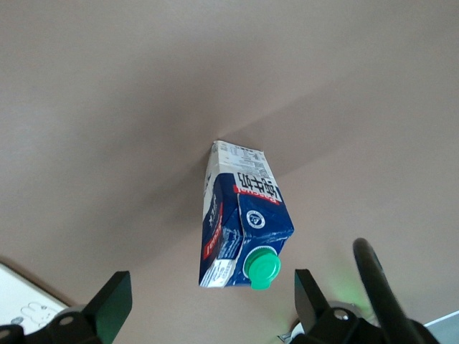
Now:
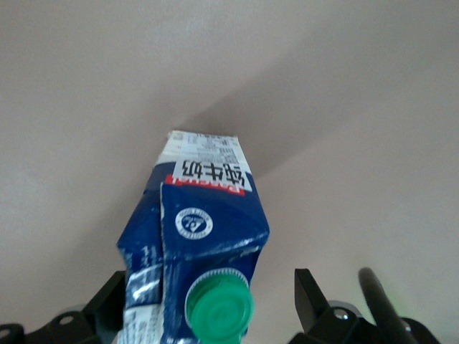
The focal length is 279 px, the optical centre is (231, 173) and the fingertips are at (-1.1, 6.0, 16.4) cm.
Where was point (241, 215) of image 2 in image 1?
[278, 217]
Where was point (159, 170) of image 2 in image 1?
[223, 178]
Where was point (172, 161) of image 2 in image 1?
[230, 172]
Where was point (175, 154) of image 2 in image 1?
[227, 164]
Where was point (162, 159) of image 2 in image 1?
[221, 168]
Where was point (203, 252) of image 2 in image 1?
[260, 236]
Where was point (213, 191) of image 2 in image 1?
[262, 200]
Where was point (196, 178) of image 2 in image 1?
[250, 190]
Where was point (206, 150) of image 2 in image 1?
[246, 162]
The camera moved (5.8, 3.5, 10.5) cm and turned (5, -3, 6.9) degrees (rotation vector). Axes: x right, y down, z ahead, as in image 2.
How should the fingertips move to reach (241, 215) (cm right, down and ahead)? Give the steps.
In image 1: (278, 217)
Lens distortion: small
With the camera's turn undone = (278, 217) rotated by (-5, 3, -6.9) degrees = (301, 236)
Disparity in x = 301 - 241 = 60 px
Pixels from centre = 301 - 231 = 70 px
Depth = (focal length × move right - pixels from centre × move ahead) / disparity = (279 × 5.8 - 70 × 10.5) / 60 = (1618.2 - 735) / 60 = 883.2 / 60 = 14.7 cm
Right of the camera = (x - centre x) × depth / focal length = (241 - 231) × 14.7 / 279 = 0.5 cm
Down from the camera = (y - centre y) × depth / focal length = (215 - 173) × 14.7 / 279 = 2.2 cm
From the fingertips = (right, down, depth) - fingertips = (0.5, 2.2, 14.7) - (-1.1, 6.0, 16.4) = (1.6, -3.8, -1.7) cm
Is that point where the fingertips would close? no
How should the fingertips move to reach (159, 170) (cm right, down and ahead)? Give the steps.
In image 1: (223, 178)
Lens distortion: small
With the camera's turn undone = (223, 178) rotated by (-5, 3, -6.9) degrees = (240, 202)
Disparity in x = 240 - 159 = 81 px
Pixels from centre = 240 - 231 = 9 px
Depth = (focal length × move right - pixels from centre × move ahead) / disparity = (279 × 5.8 - 9 × 10.5) / 81 = (1618.2 - 94.5) / 81 = 1523.7 / 81 = 18.8 cm
Right of the camera = (x - centre x) × depth / focal length = (159 - 231) × 18.8 / 279 = -4.9 cm
Down from the camera = (y - centre y) × depth / focal length = (170 - 173) × 18.8 / 279 = -0.2 cm
From the fingertips = (right, down, depth) - fingertips = (-4.9, -0.2, 18.8) - (-1.1, 6.0, 16.4) = (-3.8, -6.2, 2.4) cm
Is that point where the fingertips would close? no
